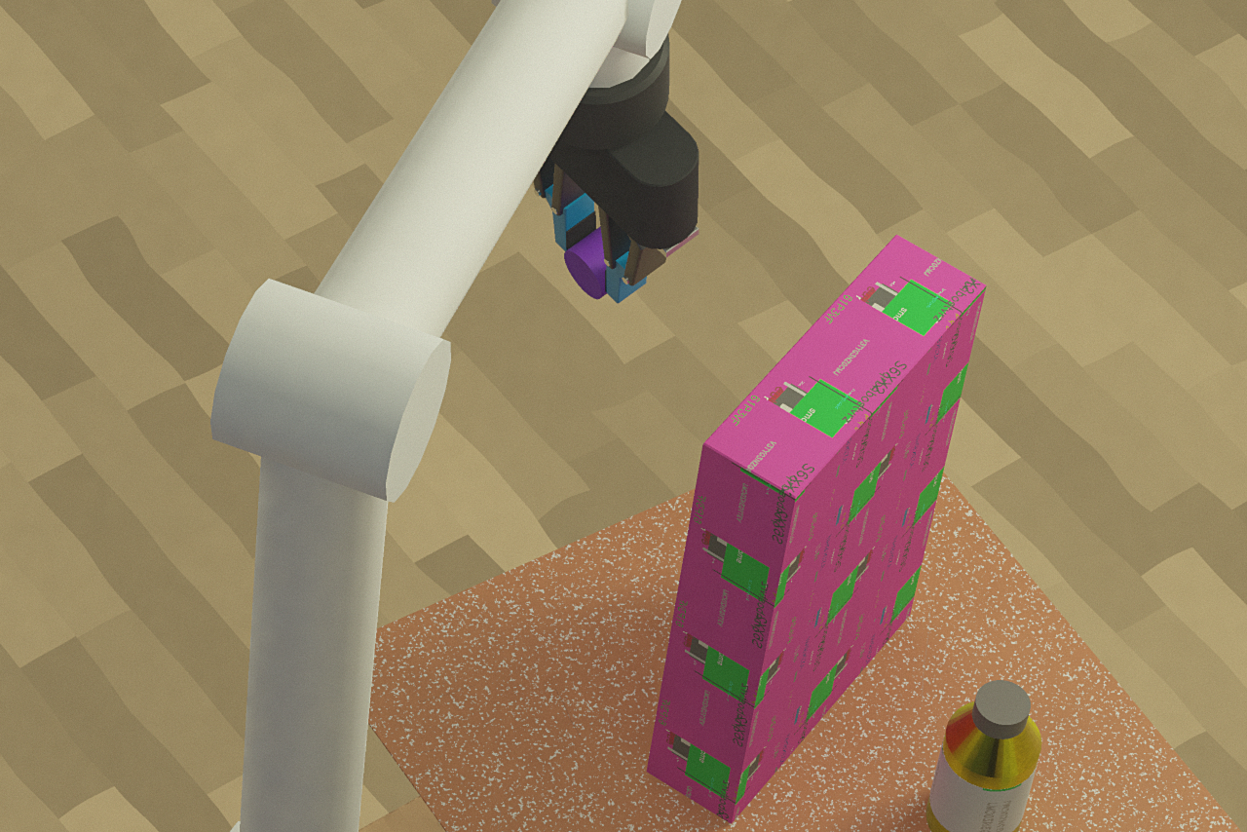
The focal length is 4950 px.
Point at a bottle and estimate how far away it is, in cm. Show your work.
Pixel: (986, 763)
Edge pixels: (941, 749), (1034, 772)
Size in the image = sqrt((1034 - 941)^2 + (772 - 749)^2) = 96 px
Actual size ≈ 5.1 cm
Distance = focal length * actual size / size in the image = 4950 * 5.1 / 96 = 263.0 cm
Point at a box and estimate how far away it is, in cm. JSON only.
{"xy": [812, 526], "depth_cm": 255.8}
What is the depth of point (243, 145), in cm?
388.5
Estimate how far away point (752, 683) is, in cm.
262.8
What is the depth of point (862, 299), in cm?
259.5
